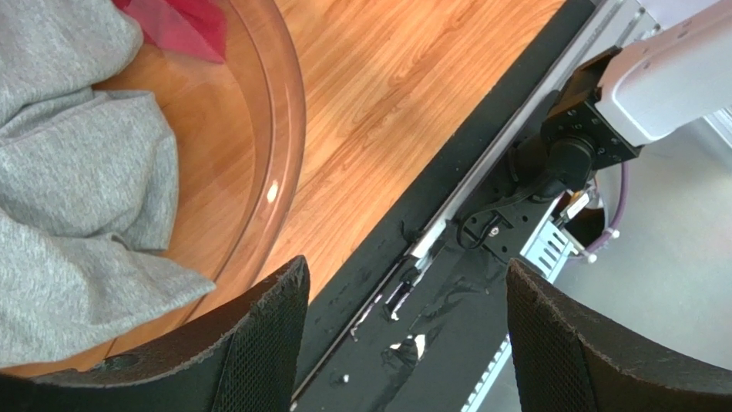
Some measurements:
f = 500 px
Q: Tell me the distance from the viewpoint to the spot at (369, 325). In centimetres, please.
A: 41.3 cm
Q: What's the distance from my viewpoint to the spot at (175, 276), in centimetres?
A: 29.7 cm
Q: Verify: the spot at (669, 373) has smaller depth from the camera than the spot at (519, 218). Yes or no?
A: yes
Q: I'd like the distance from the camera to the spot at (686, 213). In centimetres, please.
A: 54.9 cm
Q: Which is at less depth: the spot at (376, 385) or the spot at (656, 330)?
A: the spot at (376, 385)
